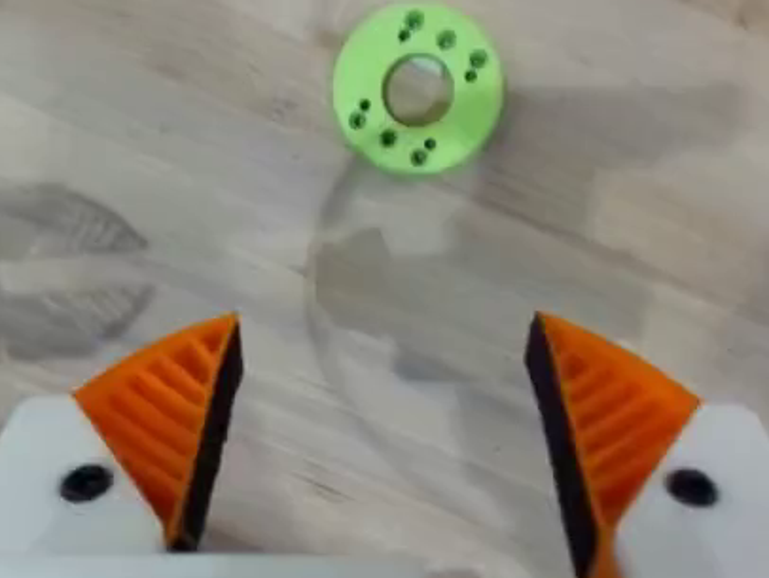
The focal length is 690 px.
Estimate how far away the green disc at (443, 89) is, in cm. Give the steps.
True size ~ 8.7 cm
Endpoints: (334, 89), (502, 89)
Size in pixels = 502 - 334 = 168 px
Depth = focal length * true size / size in pixels = 690 * 8.7 / 168 = 35.7 cm
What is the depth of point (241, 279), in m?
0.410
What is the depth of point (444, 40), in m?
0.361
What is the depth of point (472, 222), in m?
0.392
